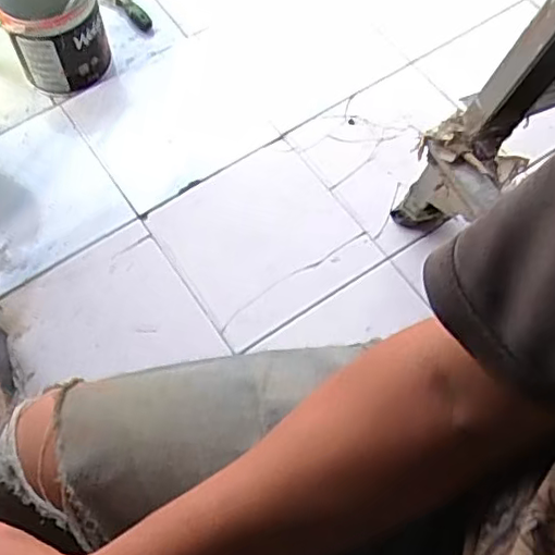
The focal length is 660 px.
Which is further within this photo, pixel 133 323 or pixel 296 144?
pixel 296 144

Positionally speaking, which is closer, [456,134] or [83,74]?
[456,134]

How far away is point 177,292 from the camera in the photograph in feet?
3.397

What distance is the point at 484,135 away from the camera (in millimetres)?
844

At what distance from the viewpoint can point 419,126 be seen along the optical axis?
118.1 cm

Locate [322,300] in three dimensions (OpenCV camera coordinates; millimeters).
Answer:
(70, 37, 1040)

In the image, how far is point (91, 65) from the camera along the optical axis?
120.1 centimetres

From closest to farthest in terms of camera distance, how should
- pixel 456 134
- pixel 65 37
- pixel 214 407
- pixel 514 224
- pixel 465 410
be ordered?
pixel 514 224 → pixel 465 410 → pixel 214 407 → pixel 456 134 → pixel 65 37

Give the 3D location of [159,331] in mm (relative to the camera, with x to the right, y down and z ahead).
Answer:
(-182, 83, 1011)

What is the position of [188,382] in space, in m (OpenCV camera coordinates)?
(-0.060, 0.071, 0.446)

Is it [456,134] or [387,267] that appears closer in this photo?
[456,134]

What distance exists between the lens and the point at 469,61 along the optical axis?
1278 millimetres

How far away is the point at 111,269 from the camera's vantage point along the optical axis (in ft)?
3.420

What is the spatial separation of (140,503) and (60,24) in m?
0.948

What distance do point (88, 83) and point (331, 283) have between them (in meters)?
0.600

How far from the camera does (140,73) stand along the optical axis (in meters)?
1.261

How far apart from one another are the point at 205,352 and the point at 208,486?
0.672m

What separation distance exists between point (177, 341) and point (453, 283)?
772 millimetres

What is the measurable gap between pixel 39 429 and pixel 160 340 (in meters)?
0.558

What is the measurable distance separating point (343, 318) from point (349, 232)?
0.145m

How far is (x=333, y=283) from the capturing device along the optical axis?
3.428ft

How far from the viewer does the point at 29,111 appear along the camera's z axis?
4.043 ft

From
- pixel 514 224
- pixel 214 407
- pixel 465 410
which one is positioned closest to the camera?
pixel 514 224
